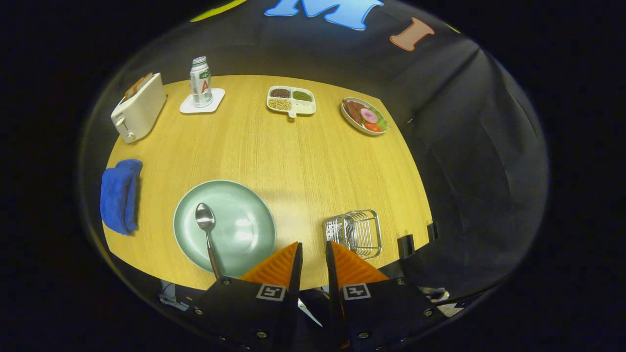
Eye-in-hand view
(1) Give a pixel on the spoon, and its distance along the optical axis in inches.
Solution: 206,230, 9 inches
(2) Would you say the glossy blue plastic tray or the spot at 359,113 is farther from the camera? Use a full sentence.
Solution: I can't answer that: there isn't a glossy blue plastic tray in the photo.
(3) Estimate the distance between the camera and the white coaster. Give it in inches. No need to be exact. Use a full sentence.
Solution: The camera sees the white coaster at a depth of 14 inches.
